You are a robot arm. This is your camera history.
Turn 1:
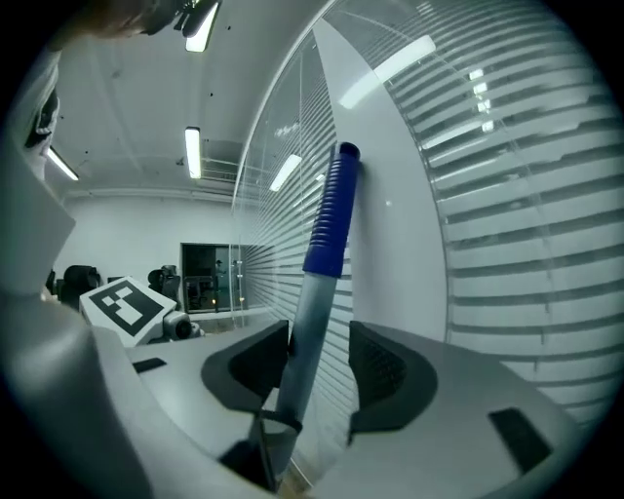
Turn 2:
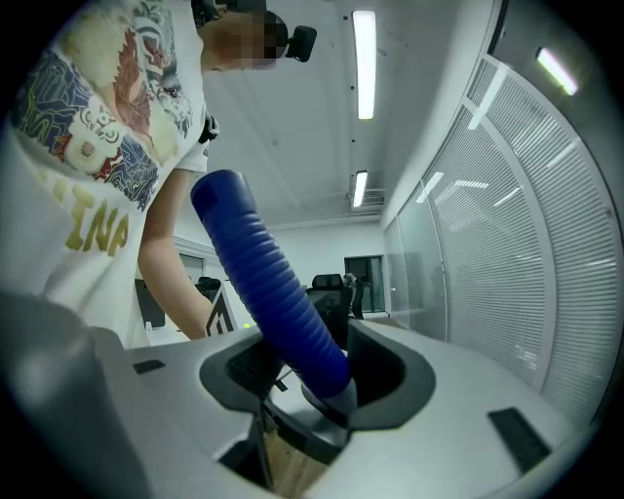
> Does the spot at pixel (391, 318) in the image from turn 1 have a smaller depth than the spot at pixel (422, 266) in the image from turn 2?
yes
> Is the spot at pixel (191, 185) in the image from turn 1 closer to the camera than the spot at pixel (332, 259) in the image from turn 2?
yes
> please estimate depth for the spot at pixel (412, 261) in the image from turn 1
0.098 meters
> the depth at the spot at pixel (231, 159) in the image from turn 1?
3.026 meters
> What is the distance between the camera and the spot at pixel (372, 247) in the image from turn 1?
0.128 meters
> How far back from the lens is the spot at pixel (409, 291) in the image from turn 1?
0.098 meters
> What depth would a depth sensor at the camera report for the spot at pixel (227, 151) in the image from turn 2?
2.824 meters
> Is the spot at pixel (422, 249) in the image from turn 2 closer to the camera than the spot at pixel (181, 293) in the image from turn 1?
yes
